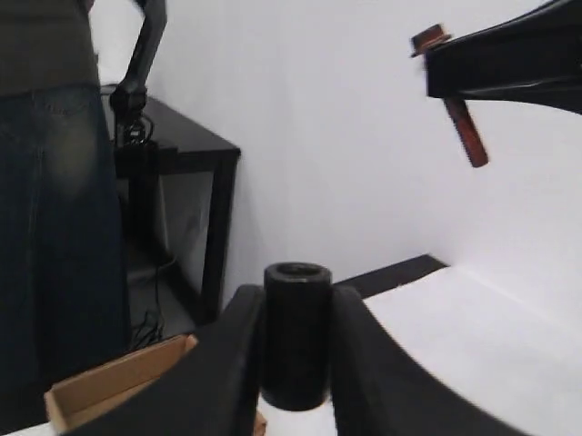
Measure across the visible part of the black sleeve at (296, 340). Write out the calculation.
Actual span ≈ 3.6 cm
Edge pixels: (295, 411), (299, 263)
Apparent span = √((299 − 295)² + (411 − 263)²) = 148 px
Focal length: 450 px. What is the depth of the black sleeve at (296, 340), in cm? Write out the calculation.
Distance = focal length × actual span ÷ apparent span = 450 × 3.6 ÷ 148 = 10.9 cm
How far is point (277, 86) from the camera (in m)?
1.24
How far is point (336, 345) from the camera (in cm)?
10.2
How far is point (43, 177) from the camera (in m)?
0.91
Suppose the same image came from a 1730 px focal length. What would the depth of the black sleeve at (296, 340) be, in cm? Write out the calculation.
Distance = focal length × actual span ÷ apparent span = 1730 × 3.6 ÷ 148 = 42.1 cm
